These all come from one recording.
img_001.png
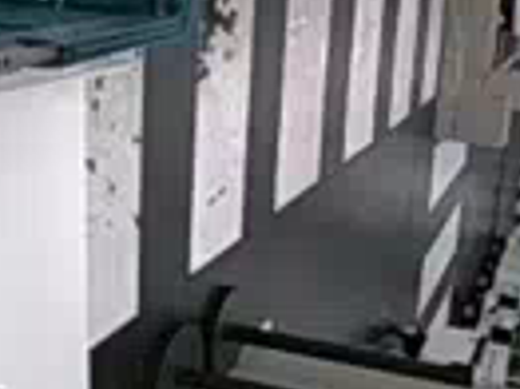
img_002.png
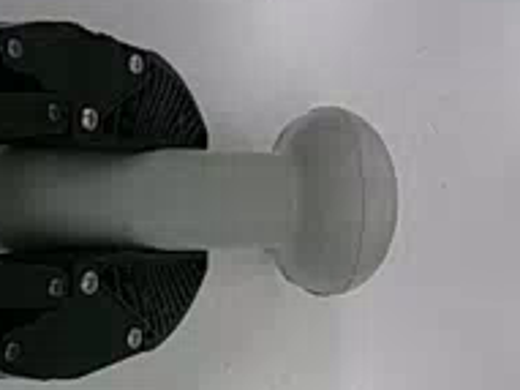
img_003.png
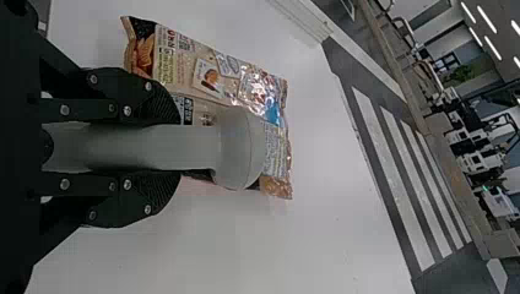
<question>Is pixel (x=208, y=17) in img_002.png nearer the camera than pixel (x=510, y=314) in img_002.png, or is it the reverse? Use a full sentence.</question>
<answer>For pixel (x=208, y=17) in img_002.png versus pixel (x=510, y=314) in img_002.png, closer to the camera is pixel (x=208, y=17) in img_002.png.</answer>
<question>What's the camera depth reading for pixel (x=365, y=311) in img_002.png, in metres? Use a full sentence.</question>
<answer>Looking through the camera, pixel (x=365, y=311) in img_002.png is about 0.30 meters away.</answer>
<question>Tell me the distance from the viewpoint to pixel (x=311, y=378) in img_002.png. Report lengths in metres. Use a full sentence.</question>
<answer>Pixel (x=311, y=378) in img_002.png appears at a camera distance of 0.28 meters.</answer>
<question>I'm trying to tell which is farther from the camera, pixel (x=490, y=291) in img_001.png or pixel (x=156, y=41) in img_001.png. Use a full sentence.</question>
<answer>Between pixel (x=490, y=291) in img_001.png and pixel (x=156, y=41) in img_001.png, the one lying at greater depth is pixel (x=490, y=291) in img_001.png.</answer>
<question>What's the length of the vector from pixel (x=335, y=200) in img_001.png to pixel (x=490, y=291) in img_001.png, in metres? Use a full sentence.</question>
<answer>A string stretched from pixel (x=335, y=200) in img_001.png to pixel (x=490, y=291) in img_001.png would measure 6.93 meters.</answer>
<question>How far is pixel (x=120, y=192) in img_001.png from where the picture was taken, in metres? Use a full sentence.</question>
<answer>The distance between the lens and pixel (x=120, y=192) in img_001.png is 2.28 meters.</answer>
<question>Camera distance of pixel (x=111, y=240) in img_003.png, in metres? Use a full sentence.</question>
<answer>The range from the camera to pixel (x=111, y=240) in img_003.png is 0.20 meters.</answer>
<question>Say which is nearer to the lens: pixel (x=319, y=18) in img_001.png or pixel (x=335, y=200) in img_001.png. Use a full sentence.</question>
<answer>Between pixel (x=319, y=18) in img_001.png and pixel (x=335, y=200) in img_001.png, the one closer to the camera is pixel (x=319, y=18) in img_001.png.</answer>
